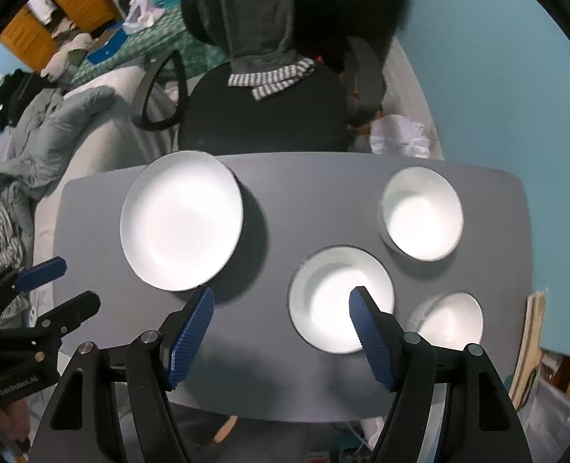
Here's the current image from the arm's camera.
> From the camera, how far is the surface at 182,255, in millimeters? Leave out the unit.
289
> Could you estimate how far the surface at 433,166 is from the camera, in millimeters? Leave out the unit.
290
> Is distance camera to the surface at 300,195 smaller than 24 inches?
yes
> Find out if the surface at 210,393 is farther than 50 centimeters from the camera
no
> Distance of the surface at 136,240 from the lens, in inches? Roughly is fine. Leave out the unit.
11
